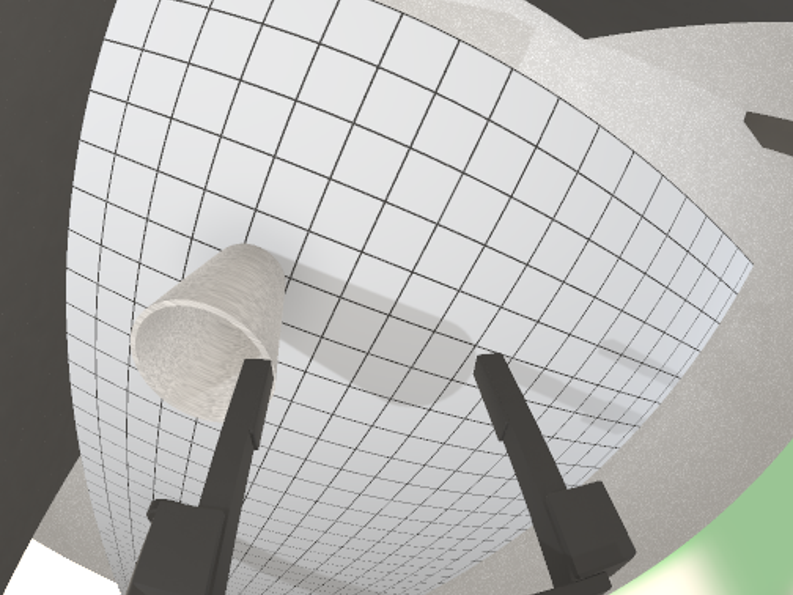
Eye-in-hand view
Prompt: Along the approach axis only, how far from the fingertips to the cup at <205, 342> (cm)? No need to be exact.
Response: 6 centimeters or so.

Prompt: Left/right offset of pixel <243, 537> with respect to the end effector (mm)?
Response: 155 millimeters to the left, more or less.

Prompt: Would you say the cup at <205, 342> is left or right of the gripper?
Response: Left, as far as I can tell.

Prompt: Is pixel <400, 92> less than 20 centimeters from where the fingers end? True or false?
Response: True

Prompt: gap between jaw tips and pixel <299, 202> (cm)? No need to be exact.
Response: 12 centimeters in a straight line.

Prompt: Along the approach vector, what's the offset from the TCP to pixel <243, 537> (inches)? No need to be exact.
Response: About 4 inches, forward only.

